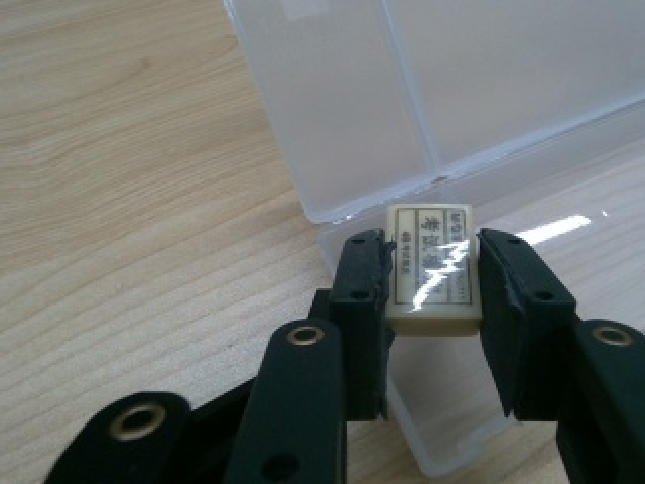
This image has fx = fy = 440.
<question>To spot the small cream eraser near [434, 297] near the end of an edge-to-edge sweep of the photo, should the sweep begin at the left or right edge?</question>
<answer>Left</answer>
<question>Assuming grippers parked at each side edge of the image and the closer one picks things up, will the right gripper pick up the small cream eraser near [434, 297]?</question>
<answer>Yes</answer>
